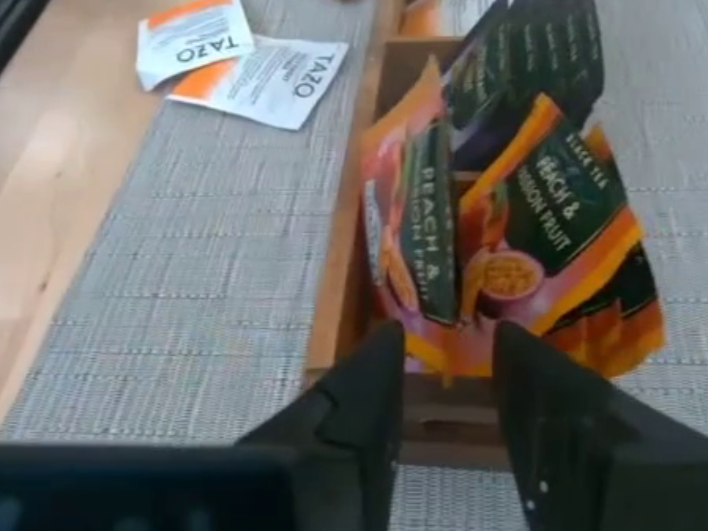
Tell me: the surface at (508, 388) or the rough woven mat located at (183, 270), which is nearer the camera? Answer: the surface at (508, 388)
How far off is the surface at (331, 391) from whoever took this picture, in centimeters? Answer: 7.5 centimeters
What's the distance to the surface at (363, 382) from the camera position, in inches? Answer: 3.1 inches
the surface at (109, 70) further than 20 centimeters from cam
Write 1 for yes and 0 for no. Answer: 1
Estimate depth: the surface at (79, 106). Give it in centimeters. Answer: 30.4 centimeters
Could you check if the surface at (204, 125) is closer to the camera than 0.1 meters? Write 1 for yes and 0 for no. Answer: 0
